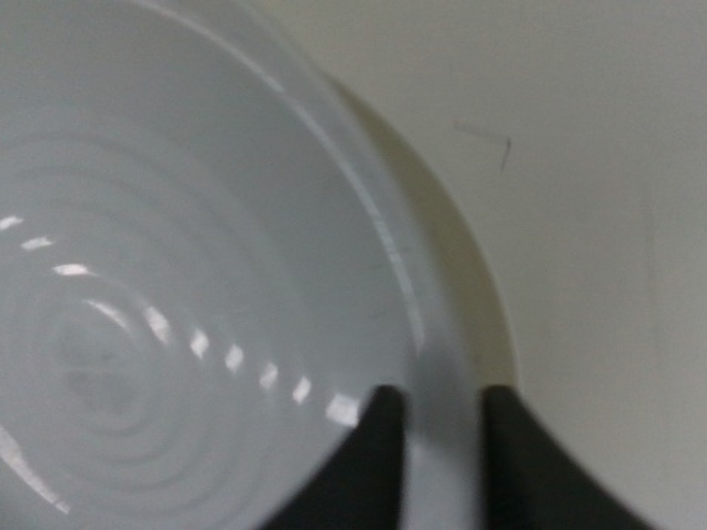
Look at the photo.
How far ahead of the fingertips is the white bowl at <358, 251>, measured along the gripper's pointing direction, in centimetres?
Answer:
about 3.2 cm
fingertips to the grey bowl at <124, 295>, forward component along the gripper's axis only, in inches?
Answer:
about 1.6 in
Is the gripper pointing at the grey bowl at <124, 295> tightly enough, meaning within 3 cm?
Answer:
no
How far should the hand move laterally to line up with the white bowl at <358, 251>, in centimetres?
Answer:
left: 1.6 cm
